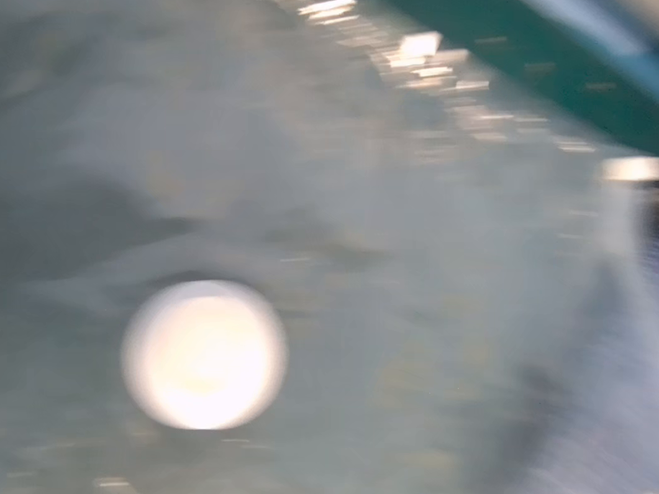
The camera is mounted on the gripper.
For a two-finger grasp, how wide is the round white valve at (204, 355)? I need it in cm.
6.2 cm
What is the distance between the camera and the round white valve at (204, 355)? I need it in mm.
157 mm
